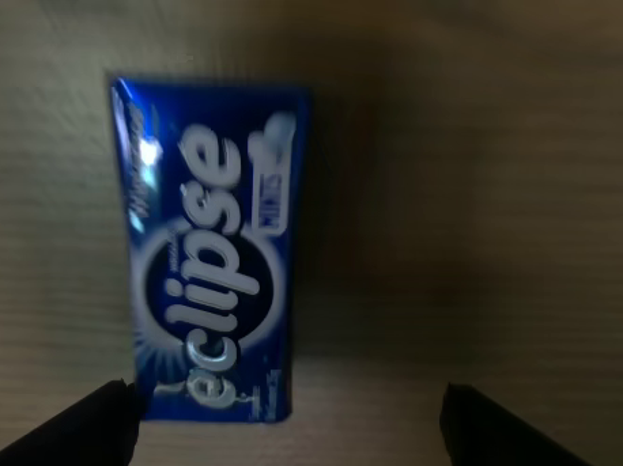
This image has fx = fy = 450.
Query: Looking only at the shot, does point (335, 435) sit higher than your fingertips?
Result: No
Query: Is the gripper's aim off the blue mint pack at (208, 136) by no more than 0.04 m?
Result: No
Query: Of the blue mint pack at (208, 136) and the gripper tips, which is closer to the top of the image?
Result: The blue mint pack at (208, 136)
